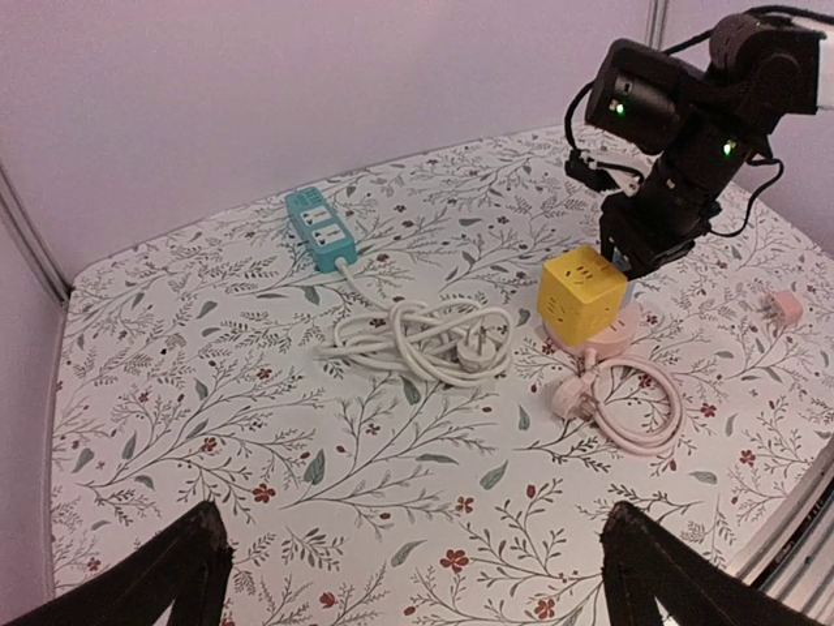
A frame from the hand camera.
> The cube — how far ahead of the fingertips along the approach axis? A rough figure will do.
Roughly 0.27 metres
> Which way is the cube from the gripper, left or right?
Right
